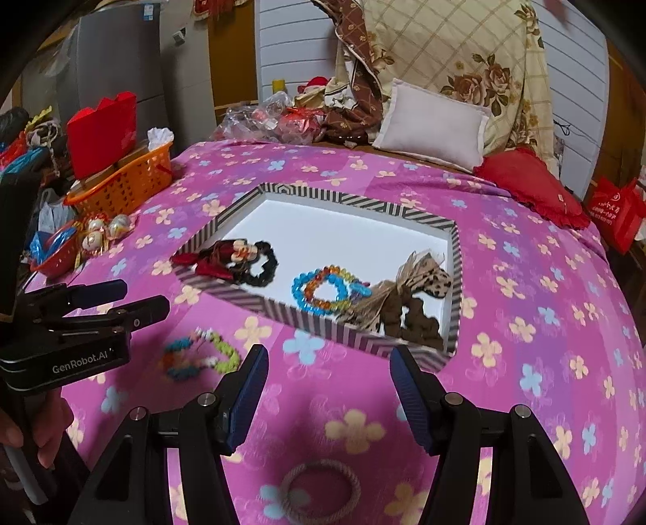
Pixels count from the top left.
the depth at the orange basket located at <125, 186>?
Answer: 0.406 m.
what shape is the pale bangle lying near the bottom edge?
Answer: It's a round, open ring.
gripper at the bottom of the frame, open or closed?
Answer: Open, jaws apart
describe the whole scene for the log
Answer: Gripper jaws are over a bed with a flowered cover, where a shallow white box with a striped rim holds hair accessories and beaded bracelets. More bracelets lie on the cover outside the box. Pillows, baskets and bags sit around the far side of the bed.
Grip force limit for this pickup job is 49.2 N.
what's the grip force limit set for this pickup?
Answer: The grip force limit is 49.2 N.
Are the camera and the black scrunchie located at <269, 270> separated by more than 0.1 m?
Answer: Yes.
